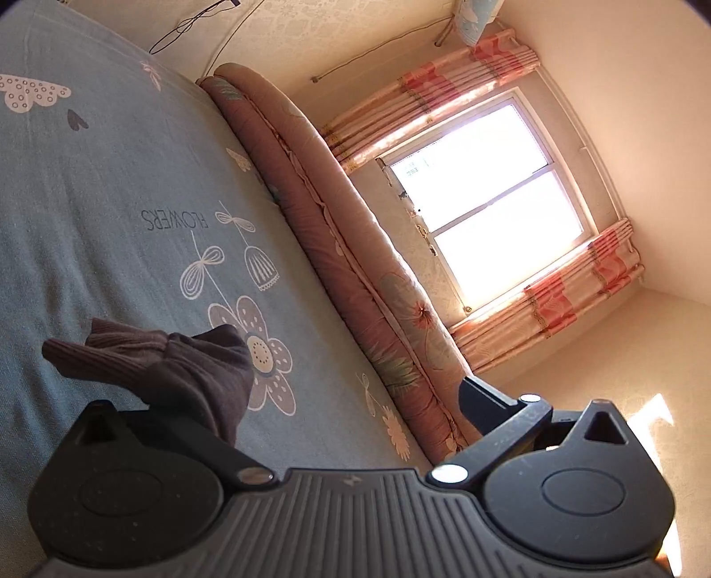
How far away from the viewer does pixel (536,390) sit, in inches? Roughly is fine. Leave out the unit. 87
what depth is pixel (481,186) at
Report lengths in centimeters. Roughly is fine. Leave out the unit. 238
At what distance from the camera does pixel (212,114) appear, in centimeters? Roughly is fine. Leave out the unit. 73
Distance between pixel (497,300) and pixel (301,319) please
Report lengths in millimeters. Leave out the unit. 2086
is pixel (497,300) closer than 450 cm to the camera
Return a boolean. True
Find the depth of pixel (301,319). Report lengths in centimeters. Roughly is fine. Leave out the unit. 61
